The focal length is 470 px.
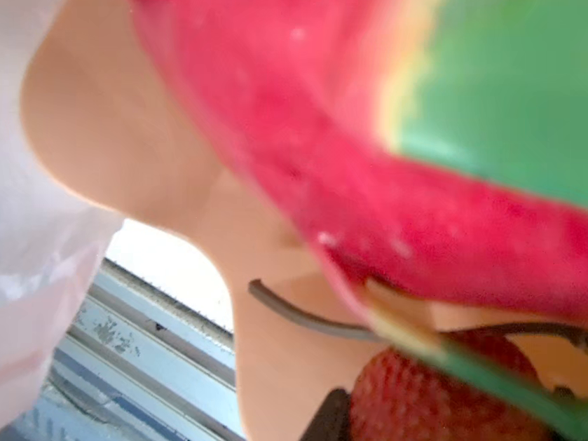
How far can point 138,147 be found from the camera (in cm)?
13.9

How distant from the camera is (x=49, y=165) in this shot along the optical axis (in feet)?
0.448

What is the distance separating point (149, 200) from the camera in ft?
0.458

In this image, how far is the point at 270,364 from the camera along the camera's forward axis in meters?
0.126

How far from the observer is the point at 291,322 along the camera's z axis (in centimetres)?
12.4

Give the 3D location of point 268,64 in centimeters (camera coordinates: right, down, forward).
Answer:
(-0.2, -1.6, 5.2)

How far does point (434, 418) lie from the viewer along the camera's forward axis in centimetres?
7.5

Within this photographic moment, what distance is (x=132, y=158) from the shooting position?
139 millimetres

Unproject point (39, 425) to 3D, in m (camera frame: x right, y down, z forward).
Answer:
(-0.129, 0.102, 0.335)

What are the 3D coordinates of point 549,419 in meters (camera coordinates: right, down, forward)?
(0.036, 0.027, 0.063)

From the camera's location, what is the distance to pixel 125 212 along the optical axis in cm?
13.9

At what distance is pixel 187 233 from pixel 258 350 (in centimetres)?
3.5

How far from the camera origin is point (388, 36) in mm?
43
